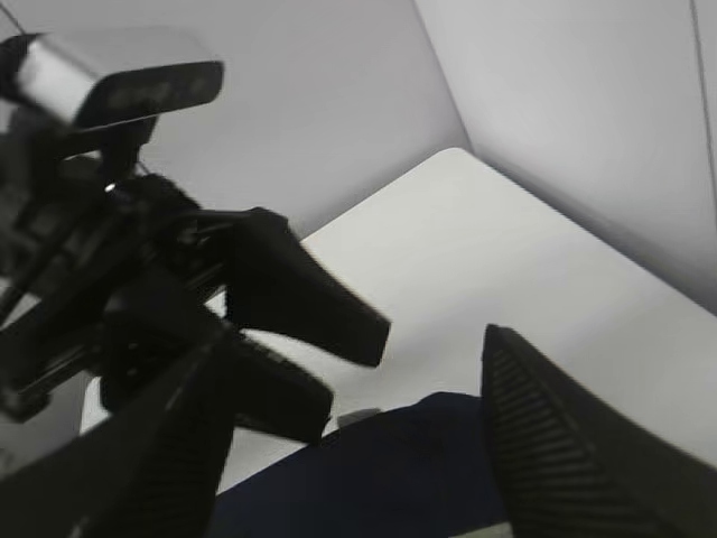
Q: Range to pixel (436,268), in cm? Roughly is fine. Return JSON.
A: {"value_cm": 61}
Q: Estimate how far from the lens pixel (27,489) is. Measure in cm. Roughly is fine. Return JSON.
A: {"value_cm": 6}
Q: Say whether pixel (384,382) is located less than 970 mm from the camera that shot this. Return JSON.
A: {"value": true}
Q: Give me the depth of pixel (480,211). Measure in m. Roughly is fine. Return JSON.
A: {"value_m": 0.65}
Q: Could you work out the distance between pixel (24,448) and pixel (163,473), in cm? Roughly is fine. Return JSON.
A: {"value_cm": 90}
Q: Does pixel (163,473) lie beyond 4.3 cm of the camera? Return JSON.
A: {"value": true}
